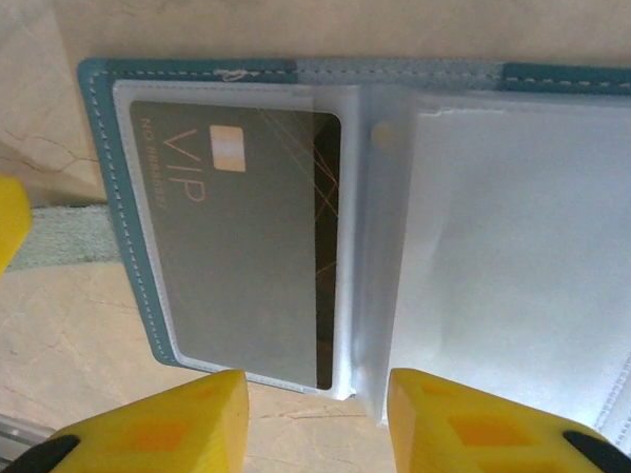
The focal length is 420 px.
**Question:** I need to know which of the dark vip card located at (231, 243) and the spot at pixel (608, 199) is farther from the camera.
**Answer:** the dark vip card located at (231, 243)

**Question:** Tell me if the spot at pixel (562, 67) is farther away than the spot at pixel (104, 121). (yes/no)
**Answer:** no

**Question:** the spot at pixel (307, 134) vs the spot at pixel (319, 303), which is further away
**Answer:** the spot at pixel (319, 303)

